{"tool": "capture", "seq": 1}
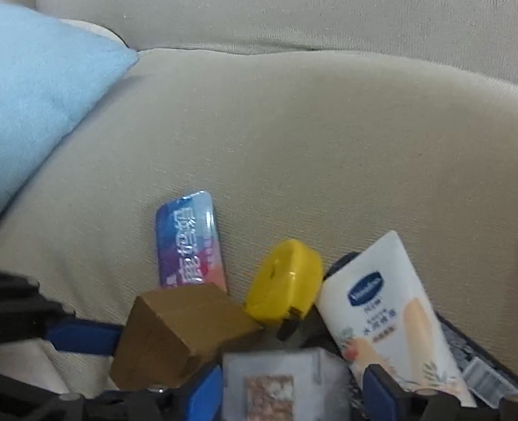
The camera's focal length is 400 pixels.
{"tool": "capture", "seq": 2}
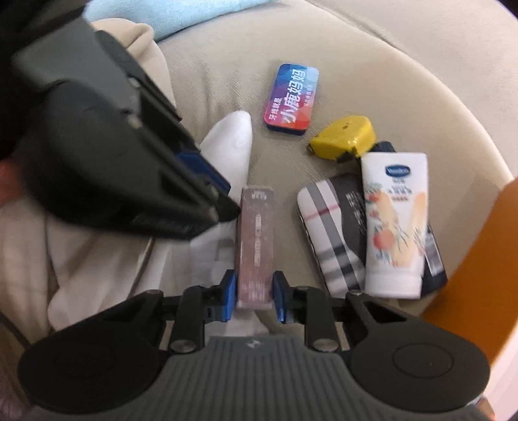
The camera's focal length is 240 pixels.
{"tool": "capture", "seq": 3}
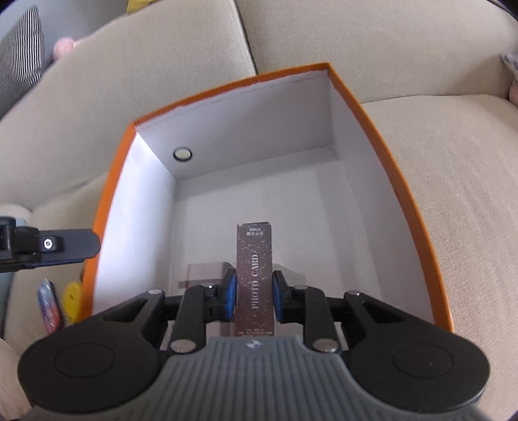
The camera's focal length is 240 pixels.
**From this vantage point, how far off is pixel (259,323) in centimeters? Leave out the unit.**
11.4

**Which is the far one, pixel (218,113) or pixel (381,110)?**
pixel (381,110)

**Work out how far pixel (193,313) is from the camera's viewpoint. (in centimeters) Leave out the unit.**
7.3

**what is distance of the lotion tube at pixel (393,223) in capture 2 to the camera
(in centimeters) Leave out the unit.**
14.8

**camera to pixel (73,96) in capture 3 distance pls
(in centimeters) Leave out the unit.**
31.7

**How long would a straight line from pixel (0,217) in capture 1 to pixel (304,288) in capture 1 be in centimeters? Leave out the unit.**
36.6

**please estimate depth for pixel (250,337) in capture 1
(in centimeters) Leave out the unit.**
19.2

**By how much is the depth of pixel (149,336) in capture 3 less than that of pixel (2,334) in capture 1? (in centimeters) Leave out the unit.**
9.2

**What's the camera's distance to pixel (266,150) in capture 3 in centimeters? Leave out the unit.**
25.7

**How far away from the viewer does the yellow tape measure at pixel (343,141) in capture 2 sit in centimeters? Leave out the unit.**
17.8

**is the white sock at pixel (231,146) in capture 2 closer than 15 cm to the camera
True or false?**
false

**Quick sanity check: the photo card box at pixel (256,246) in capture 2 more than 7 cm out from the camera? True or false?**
true

